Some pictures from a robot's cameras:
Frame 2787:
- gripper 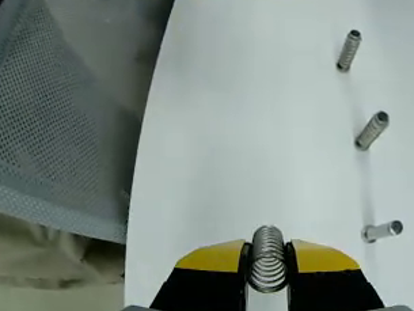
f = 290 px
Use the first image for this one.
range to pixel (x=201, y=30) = 33.9 centimetres
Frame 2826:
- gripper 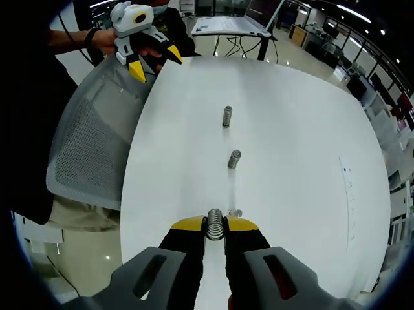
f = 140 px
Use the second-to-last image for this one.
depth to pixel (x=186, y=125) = 29.4 centimetres
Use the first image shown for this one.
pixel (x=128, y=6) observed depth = 34.1 centimetres
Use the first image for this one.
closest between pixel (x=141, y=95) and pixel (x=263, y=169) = pixel (x=263, y=169)
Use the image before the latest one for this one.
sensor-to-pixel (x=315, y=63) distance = 29.5 centimetres
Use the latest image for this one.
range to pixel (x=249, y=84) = 37.0 centimetres
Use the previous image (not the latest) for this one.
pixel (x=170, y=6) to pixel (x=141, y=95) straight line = 16.3 centimetres
